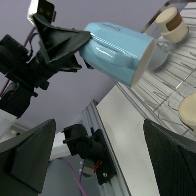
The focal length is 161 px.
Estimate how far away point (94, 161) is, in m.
0.522
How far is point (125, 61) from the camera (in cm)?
22.1
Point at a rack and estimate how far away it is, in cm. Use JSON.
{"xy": [178, 77], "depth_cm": 45.7}
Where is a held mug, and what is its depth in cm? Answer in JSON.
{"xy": [117, 51], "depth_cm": 22.3}
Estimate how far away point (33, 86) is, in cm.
36.1
